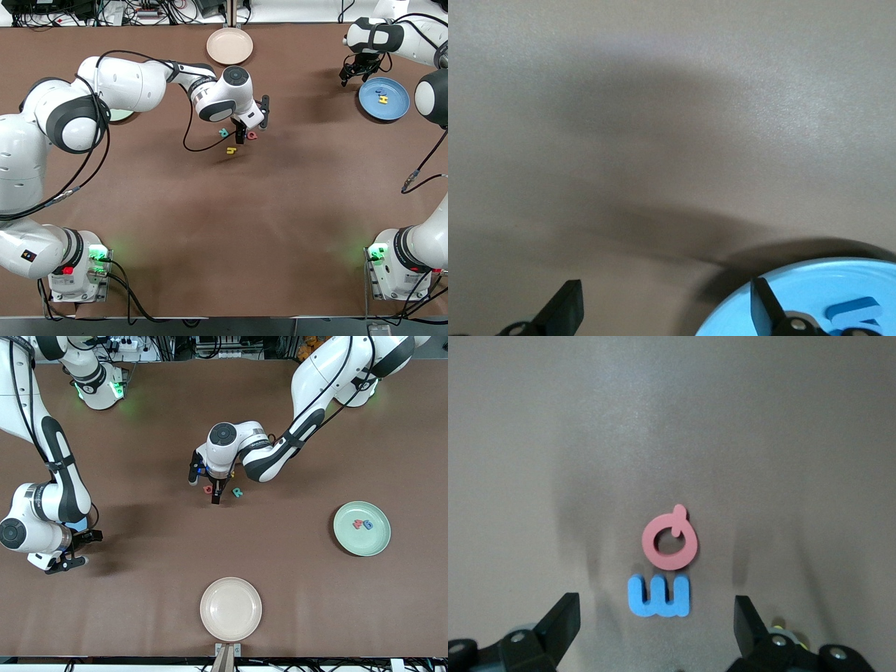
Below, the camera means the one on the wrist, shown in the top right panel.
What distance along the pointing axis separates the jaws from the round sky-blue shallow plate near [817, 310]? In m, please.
0.018 metres more.
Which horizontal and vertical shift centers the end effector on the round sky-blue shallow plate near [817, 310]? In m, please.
About 0.097 metres to the right and 0.030 metres down.
